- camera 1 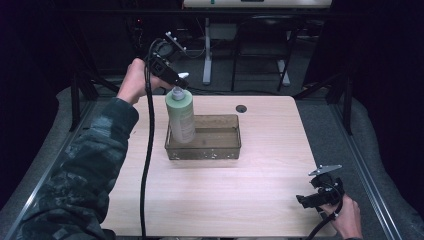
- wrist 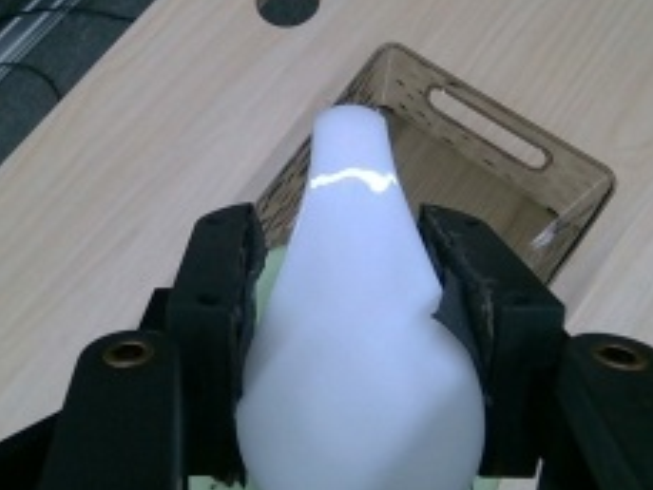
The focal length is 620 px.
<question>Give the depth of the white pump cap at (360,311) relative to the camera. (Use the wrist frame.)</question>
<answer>0.089 m.</answer>
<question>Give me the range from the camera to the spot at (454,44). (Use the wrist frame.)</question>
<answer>0.457 m.</answer>
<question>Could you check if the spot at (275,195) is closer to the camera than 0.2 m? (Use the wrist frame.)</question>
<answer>No.</answer>
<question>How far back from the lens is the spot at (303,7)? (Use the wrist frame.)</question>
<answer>0.479 m.</answer>
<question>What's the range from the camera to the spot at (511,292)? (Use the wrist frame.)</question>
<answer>0.082 m.</answer>
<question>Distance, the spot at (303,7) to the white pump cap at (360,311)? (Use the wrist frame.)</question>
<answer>0.437 m.</answer>
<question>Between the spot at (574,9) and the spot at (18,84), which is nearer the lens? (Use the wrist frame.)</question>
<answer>The spot at (574,9).</answer>
